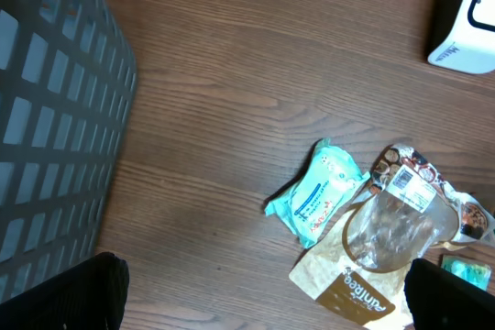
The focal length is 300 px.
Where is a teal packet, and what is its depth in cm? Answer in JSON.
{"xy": [306, 204], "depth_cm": 35.3}
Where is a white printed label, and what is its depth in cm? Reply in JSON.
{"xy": [408, 187], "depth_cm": 35.4}
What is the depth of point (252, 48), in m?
0.387
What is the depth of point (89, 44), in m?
0.218
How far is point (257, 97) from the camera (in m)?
0.385
